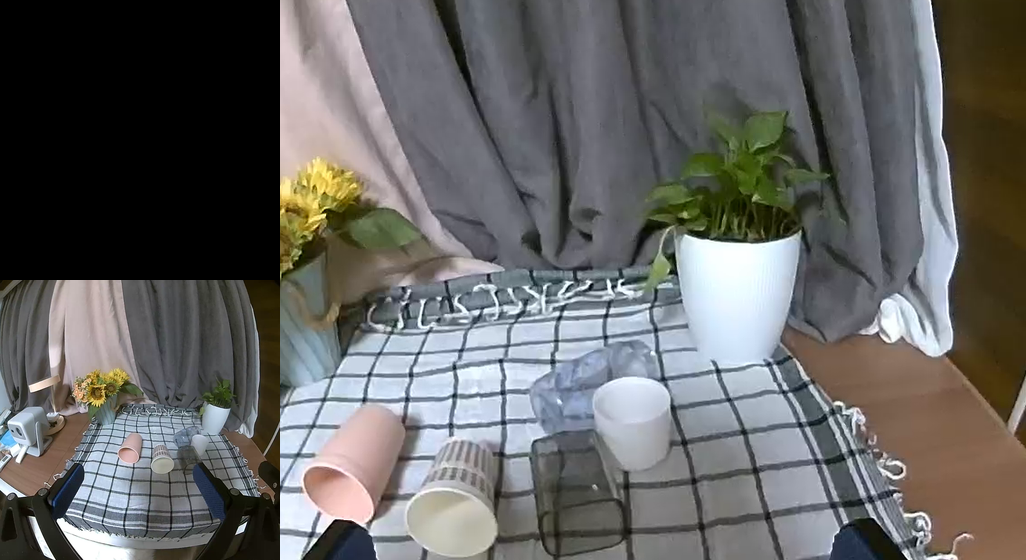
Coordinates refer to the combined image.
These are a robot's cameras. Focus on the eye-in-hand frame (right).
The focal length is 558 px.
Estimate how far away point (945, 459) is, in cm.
46.9
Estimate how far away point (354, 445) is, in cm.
46.4
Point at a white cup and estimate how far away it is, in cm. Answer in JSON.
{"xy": [633, 410], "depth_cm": 48.1}
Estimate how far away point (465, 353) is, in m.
0.70
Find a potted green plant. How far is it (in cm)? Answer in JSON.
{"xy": [735, 259], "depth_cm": 54.0}
